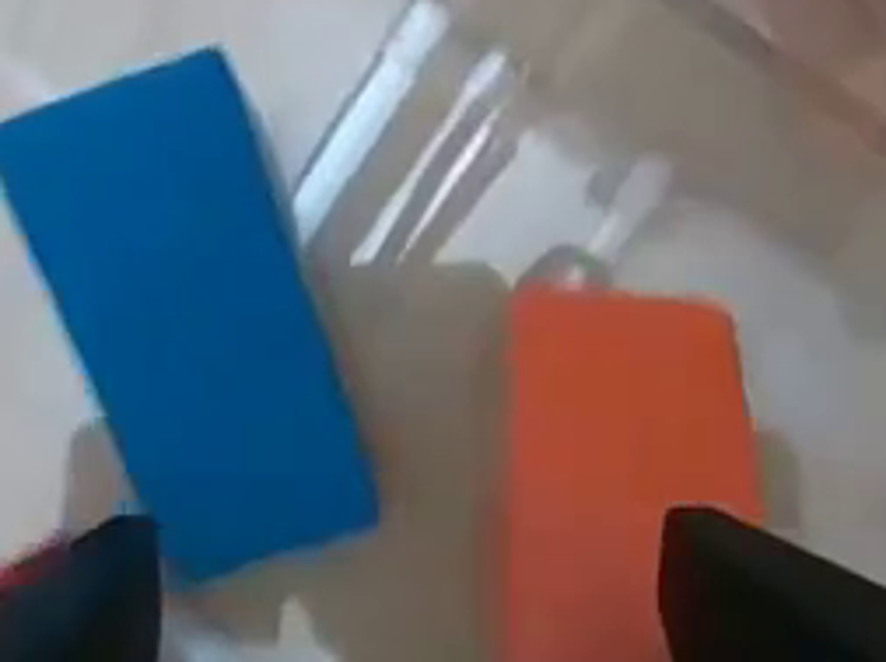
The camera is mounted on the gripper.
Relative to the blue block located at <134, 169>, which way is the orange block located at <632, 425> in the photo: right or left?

right

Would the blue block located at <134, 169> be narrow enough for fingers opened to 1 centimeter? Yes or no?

no

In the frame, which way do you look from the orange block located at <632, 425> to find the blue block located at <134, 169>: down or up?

up

